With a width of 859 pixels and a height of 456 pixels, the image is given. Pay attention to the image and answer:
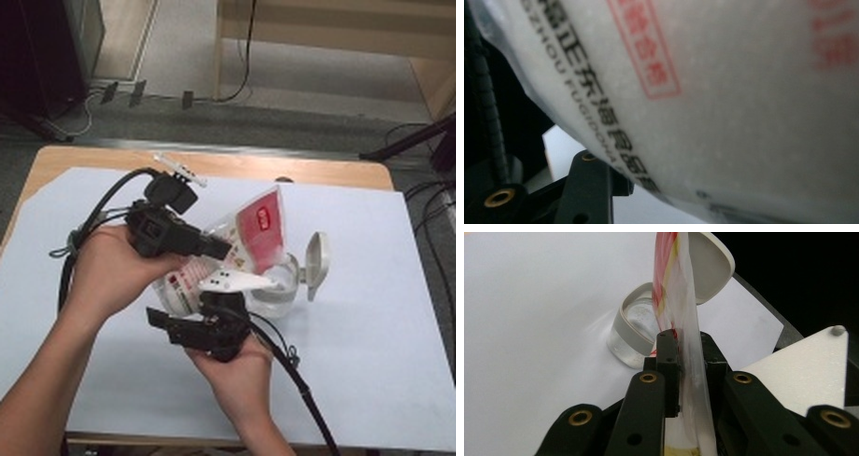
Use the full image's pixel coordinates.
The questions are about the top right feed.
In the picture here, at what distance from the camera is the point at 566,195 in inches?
2.51

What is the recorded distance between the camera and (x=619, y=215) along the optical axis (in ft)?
0.694

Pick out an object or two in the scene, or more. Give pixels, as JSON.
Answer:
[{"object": "bag", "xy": [720, 93]}]

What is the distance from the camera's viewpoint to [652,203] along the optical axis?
0.205 meters

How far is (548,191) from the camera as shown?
0.072 m

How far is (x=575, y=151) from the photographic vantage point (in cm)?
30.8
